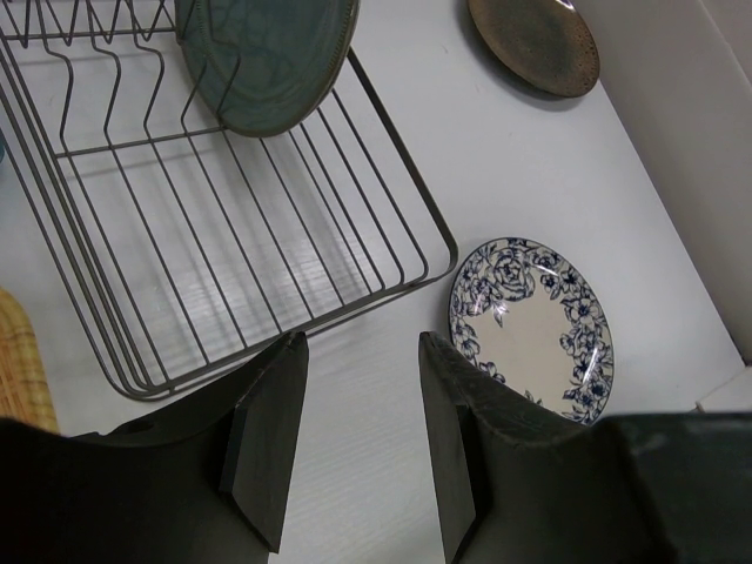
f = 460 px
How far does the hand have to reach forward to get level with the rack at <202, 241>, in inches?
Around 7.6 in forward.
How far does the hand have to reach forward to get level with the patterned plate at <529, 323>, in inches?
Around 7.9 in forward.
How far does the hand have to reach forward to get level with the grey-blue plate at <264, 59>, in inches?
Around 11.0 in forward.
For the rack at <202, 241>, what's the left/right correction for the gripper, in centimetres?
Estimate: 14.2 cm left.
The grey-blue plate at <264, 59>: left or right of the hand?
For the grey-blue plate at <264, 59>, it's left.
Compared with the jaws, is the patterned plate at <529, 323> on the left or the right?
From what I can see, right.
